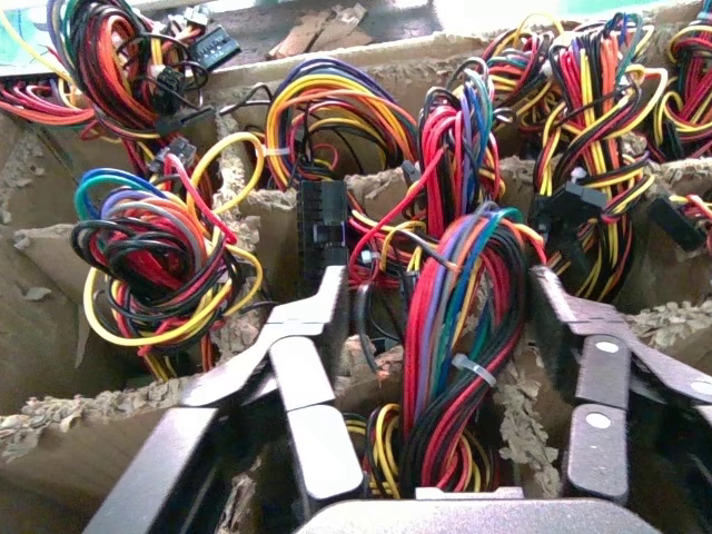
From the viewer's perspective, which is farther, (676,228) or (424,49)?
(424,49)

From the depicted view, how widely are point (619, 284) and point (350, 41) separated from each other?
45.70 inches

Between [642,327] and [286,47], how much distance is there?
1.247 meters

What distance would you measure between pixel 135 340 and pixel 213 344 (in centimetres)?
4.5

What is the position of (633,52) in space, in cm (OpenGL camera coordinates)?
(10.3, 7.9, -17.0)

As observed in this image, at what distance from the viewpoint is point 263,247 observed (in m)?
0.218

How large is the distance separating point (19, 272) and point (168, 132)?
0.285 feet

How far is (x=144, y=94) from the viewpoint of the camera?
0.713 feet

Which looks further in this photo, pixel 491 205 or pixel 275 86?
pixel 275 86

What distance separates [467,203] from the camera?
160 millimetres

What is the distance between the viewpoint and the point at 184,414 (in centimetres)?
9.4

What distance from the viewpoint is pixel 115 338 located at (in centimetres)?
13.6

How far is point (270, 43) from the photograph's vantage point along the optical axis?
49.79 inches

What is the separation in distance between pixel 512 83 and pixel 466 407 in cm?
13.6

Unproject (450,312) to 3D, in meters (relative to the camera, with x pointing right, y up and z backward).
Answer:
(0.030, -0.014, -0.151)

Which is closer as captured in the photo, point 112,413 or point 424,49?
point 112,413

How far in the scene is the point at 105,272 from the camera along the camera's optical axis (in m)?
0.132

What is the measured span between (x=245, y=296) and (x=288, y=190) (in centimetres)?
5.9

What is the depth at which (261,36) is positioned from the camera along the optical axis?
1293 mm

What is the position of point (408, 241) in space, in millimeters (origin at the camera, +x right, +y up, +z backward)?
(21, 10, -188)

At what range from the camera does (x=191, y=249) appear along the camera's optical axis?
137 millimetres
